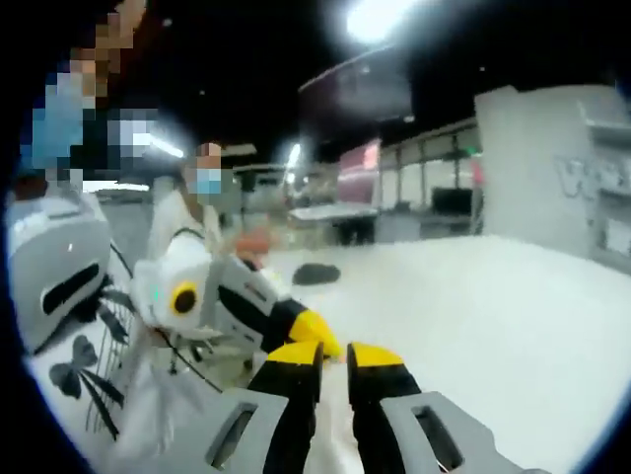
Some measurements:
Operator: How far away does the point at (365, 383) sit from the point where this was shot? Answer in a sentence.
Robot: That's 0.066 meters.
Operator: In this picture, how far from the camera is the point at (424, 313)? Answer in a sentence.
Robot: It's 0.290 meters away.
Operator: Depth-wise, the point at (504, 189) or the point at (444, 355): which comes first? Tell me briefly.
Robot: The point at (444, 355), I think.
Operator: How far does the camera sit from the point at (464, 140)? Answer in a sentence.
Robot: I'd say 2.902 meters.
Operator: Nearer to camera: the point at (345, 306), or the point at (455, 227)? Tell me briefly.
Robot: Closer: the point at (345, 306)
